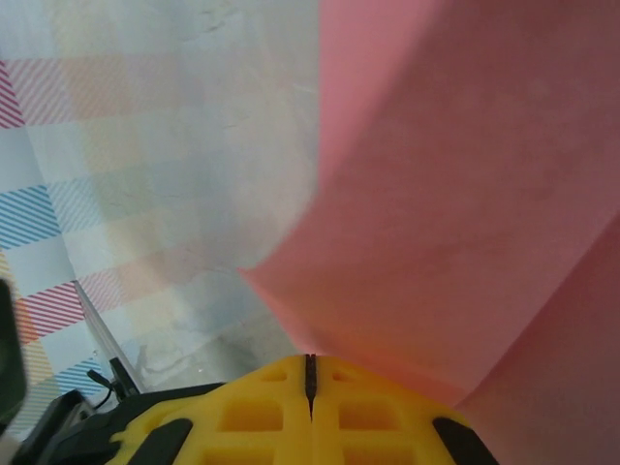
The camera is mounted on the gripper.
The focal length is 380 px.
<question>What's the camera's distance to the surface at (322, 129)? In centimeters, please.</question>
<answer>8.8 centimeters</answer>
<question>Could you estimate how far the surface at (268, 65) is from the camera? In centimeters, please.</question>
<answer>9.5 centimeters</answer>
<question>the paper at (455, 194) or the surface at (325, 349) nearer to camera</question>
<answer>the paper at (455, 194)</answer>
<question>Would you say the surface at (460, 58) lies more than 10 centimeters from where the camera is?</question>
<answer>no</answer>
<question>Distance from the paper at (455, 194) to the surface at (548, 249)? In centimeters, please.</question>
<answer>1.7 centimeters</answer>
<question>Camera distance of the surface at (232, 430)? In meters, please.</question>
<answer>0.070 meters</answer>
